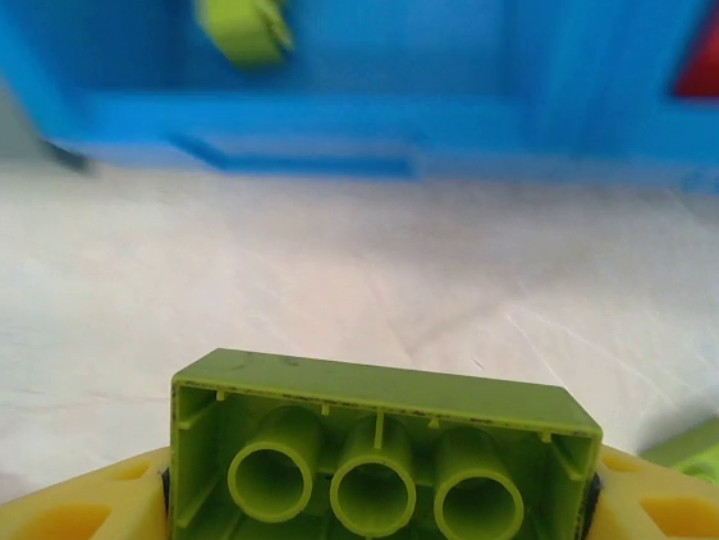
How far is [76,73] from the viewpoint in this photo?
5.68 inches

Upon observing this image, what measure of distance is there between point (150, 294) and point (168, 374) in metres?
0.033

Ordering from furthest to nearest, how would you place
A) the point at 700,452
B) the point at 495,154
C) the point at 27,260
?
the point at 27,260, the point at 700,452, the point at 495,154

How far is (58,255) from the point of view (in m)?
0.209

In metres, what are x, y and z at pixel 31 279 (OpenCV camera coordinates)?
(-0.138, 0.004, 0.210)

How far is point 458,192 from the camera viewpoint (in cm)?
18.8

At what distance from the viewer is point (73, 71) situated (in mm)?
143

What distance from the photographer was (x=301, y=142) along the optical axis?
0.143 metres

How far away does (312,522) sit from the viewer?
8.3 cm

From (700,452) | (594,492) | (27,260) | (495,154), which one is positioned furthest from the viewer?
(27,260)

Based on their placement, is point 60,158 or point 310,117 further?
point 60,158

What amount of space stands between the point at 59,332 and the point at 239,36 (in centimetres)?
13.9

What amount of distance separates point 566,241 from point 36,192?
0.704ft

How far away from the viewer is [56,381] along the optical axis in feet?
0.677

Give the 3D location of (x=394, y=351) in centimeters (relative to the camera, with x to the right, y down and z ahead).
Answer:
(1.3, 3.1, 18.8)

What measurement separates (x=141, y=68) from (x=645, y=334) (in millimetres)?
200

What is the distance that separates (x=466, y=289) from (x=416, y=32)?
0.098 meters

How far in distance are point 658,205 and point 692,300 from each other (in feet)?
0.117

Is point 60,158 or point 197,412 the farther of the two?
point 60,158

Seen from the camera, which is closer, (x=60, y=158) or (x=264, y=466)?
(x=264, y=466)

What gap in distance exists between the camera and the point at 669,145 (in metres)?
0.126

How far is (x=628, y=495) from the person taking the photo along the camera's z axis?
0.068 meters

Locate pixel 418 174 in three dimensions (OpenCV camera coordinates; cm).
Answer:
(1.9, -3.0, 16.2)
